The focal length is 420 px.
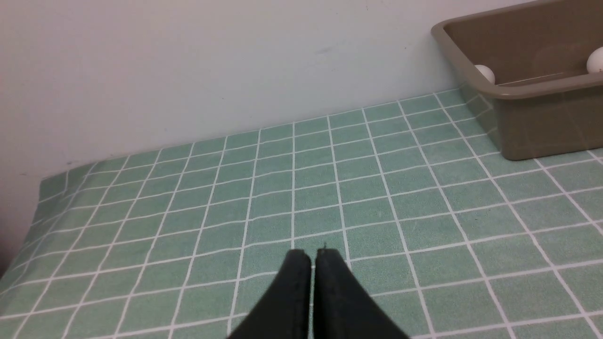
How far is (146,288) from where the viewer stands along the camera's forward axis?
0.373 metres

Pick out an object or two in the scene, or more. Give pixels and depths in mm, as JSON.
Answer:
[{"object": "box", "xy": [532, 89], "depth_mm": 347}]

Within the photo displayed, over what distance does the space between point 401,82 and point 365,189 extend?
21.3 centimetres

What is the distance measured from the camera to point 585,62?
534 millimetres

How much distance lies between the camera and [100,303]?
371mm

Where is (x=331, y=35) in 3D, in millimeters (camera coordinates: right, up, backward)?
(35, 176, -536)

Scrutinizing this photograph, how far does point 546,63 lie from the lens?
53.5 cm

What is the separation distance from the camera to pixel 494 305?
0.955 ft

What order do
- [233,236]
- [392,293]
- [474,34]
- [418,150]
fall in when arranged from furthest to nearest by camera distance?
[474,34], [418,150], [233,236], [392,293]

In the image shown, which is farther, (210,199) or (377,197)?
(210,199)

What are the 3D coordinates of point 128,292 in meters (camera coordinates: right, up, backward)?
(-0.153, -0.103, -0.375)

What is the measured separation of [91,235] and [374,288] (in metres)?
0.315

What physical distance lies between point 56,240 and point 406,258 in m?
0.374

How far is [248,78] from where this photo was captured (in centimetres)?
56.3

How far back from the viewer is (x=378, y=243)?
0.362 meters

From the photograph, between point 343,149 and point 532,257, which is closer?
point 532,257

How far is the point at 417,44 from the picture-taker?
54.6 cm

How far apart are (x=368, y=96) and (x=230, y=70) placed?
188 mm
